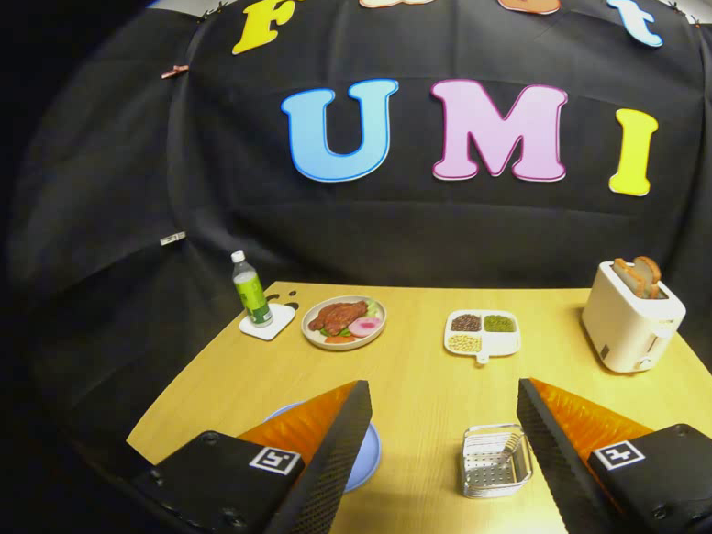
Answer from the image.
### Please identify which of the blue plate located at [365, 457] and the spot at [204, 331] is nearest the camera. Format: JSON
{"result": "blue plate located at [365, 457]"}

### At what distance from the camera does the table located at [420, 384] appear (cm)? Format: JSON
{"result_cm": 48.6}

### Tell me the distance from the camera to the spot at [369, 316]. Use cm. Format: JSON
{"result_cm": 71.5}

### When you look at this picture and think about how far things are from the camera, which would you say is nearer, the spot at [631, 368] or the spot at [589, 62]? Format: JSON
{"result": "spot at [631, 368]"}

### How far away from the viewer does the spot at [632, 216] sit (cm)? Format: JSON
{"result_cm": 61.0}

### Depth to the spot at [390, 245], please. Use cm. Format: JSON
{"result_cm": 87.0}

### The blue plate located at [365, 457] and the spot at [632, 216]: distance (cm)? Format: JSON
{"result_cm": 99.6}

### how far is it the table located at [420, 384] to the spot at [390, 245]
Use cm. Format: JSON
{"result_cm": 49.4}

